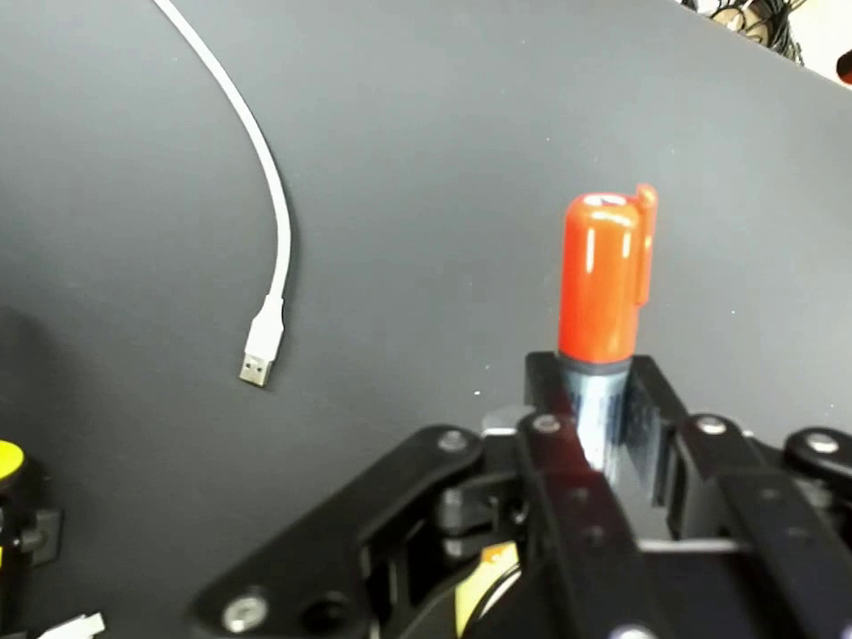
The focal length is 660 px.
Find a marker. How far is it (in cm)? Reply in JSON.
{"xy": [610, 219], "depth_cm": 14.2}
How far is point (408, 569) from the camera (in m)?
0.109
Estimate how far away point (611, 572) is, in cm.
8.0
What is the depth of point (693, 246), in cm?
32.3
